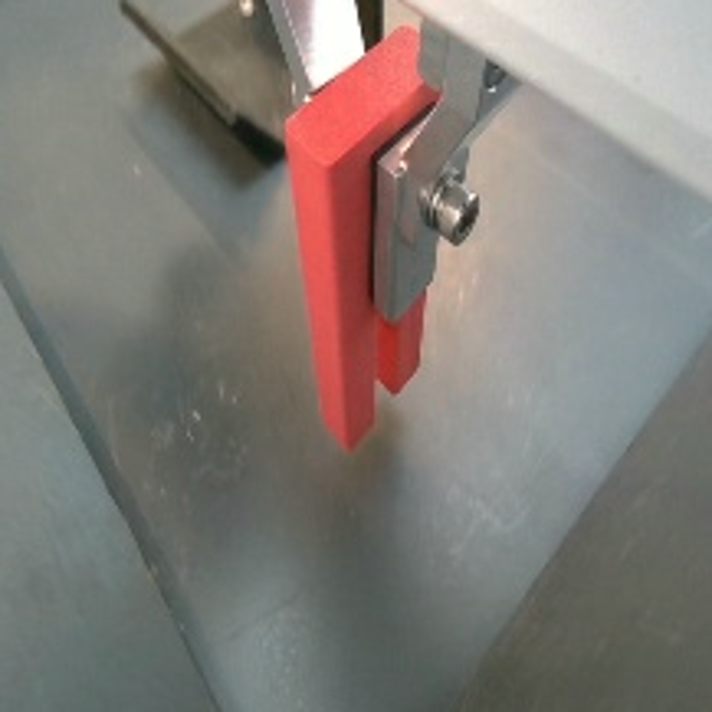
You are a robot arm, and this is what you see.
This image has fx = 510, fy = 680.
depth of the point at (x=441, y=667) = 18 cm
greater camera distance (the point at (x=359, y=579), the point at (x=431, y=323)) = the point at (x=431, y=323)
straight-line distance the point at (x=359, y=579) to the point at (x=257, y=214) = 15 cm
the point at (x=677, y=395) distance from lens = 20 cm
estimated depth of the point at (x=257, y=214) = 27 cm
